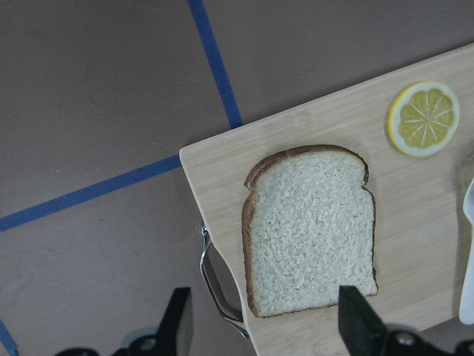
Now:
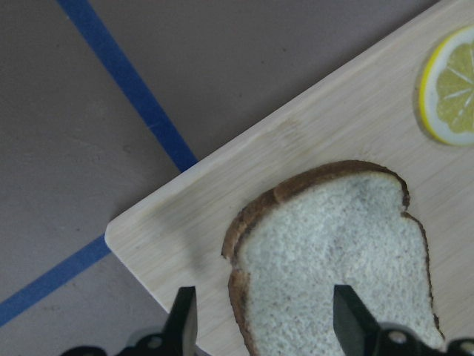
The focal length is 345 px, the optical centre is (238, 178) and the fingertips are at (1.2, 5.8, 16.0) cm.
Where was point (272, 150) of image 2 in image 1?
[290, 127]
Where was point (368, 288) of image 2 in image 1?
[331, 232]
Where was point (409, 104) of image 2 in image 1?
[382, 120]
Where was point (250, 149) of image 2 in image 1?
[277, 122]
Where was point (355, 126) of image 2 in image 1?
[345, 125]
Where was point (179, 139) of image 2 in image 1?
[236, 108]
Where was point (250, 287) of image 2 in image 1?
[258, 206]
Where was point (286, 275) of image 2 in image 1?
[281, 206]
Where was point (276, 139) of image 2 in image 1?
[294, 120]
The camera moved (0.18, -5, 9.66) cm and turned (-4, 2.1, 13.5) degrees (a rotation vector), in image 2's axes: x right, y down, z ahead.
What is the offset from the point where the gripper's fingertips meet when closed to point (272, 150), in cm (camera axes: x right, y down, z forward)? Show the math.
Match in image 1: (290, 127)
Lens distortion: small
Corrected for the turn = (290, 127) rotated by (4, -2.1, -13.5) degrees = (262, 93)
Shift in y = 93 − 150 = -57 px
Pixels from centre = 93 − 178 = -85 px
Depth = (focal length × move down − pixels from centre × move ahead) ÷ shift = (345 × (-5) − (-85) × 9.66) ÷ (-57) = (-1725 − (-821.1)) ÷ (-57) = -903.9 ÷ (-57) = 15.9 cm
Right of the camera = (x − centre x) × depth ÷ focal length = (272 − 238) × 15.9 ÷ 345 = 1.6 cm
Down from the camera = (y − centre y) × depth ÷ focal length = (150 − 178) × 15.9 ÷ 345 = -1.3 cm
From the fingertips = (right, down, depth) − fingertips = (1.6, -1.3, 15.9) − (1.2, 5.8, 16.0) = (0.4, -7.1, -0.1) cm
If I closed now, would that point be between the fingertips? no
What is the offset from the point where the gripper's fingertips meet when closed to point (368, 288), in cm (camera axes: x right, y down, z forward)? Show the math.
Match in image 1: (331, 232)
Lens distortion: small
Corrected for the turn = (331, 232) rotated by (4, -2.1, -13.5) degrees = (324, 186)
Shift in y = 186 − 288 = -102 px
Pixels from centre = 186 − 178 = 8 px
Depth = (focal length × move down − pixels from centre × move ahead) ÷ shift = (345 × (-5) − 8 × 9.66) ÷ (-102) = (-1725 − 77.28) ÷ (-102) = -1802.28 ÷ (-102) = 17.7 cm
Right of the camera = (x − centre x) × depth ÷ focal length = (368 − 238) × 17.7 ÷ 345 = 6.7 cm
Down from the camera = (y − centre y) × depth ÷ focal length = (288 − 178) × 17.7 ÷ 345 = 5.6 cm
From the fingertips = (right, down, depth) − fingertips = (6.7, 5.6, 17.7) − (1.2, 5.8, 16.0) = (5.5, -0.2, 1.7) cm
If I closed now, would that point be between the fingertips? no
